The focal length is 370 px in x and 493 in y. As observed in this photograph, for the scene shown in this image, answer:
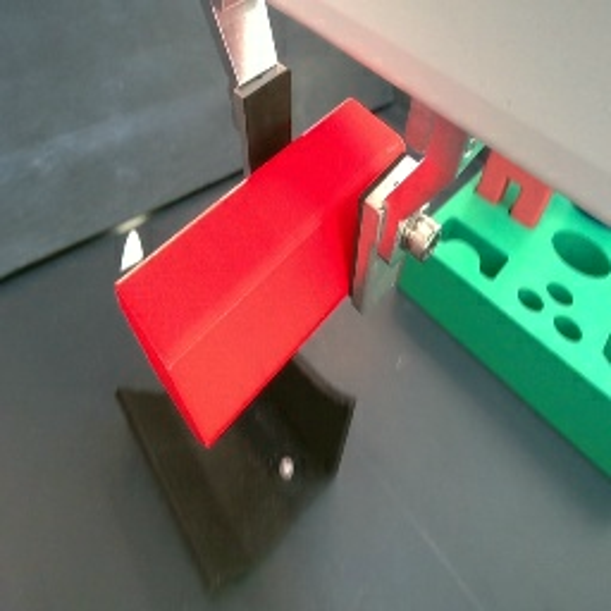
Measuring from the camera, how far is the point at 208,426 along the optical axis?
0.122 metres

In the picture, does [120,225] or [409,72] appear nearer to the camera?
[409,72]

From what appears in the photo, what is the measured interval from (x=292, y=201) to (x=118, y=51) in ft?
1.228

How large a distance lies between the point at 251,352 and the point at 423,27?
8.3cm

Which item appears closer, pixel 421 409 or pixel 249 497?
pixel 249 497

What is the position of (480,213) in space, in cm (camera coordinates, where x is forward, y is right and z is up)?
(37.5, 18.4, 7.0)

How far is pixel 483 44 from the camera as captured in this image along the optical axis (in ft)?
0.204

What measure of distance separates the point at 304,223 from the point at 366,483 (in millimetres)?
195

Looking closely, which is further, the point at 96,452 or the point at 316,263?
the point at 96,452

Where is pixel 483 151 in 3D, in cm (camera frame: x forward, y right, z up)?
(53.4, 26.7, 16.7)

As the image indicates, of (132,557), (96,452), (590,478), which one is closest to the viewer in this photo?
(132,557)

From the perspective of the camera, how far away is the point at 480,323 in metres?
0.323

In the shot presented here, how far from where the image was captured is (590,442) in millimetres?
288

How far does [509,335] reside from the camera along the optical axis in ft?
1.008

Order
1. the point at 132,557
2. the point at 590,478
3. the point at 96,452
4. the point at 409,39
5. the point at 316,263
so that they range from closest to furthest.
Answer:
the point at 409,39, the point at 316,263, the point at 132,557, the point at 96,452, the point at 590,478

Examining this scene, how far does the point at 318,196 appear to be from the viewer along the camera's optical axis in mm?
126

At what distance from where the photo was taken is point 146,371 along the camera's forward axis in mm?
304

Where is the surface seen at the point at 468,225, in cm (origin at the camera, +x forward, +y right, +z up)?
(36.2, 16.6, 5.9)

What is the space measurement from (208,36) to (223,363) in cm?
42.9

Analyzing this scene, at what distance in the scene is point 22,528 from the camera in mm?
235

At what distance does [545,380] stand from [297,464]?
0.677 ft

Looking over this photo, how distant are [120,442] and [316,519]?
0.483 feet

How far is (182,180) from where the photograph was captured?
420mm
